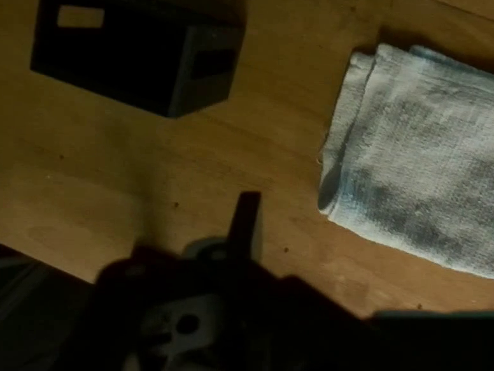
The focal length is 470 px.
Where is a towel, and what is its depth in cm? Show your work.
Position in the image: (449, 139)
Endpoints: (409, 252), (477, 69)
Span in the image = sqrt((477 - 409)**2 + (252 - 69)**2) = 195 px
True span ~ 19.0 cm
Depth = focal length * true span / span in the image = 470 * 19.0 / 195 = 45.8 cm
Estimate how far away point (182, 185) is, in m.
0.542
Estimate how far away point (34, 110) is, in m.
0.559
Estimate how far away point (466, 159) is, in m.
0.444
